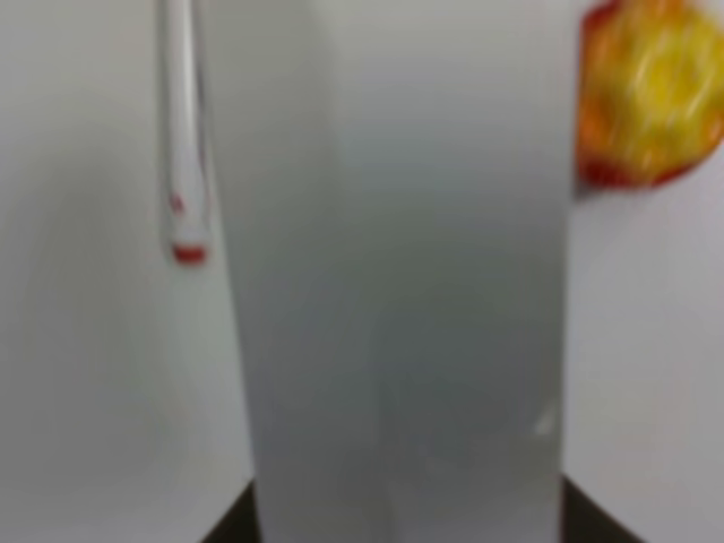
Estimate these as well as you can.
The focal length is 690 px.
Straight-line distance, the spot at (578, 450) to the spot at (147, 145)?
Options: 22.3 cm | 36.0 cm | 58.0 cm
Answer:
22.3 cm
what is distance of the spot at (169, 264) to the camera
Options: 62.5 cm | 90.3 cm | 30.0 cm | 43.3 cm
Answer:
30.0 cm
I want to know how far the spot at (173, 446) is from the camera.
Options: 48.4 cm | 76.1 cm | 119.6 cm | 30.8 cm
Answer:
30.8 cm
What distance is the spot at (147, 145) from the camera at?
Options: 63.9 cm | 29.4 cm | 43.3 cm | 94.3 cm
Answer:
29.4 cm
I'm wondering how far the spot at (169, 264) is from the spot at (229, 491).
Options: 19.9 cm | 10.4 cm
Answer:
10.4 cm
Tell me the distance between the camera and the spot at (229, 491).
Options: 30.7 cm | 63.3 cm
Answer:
30.7 cm
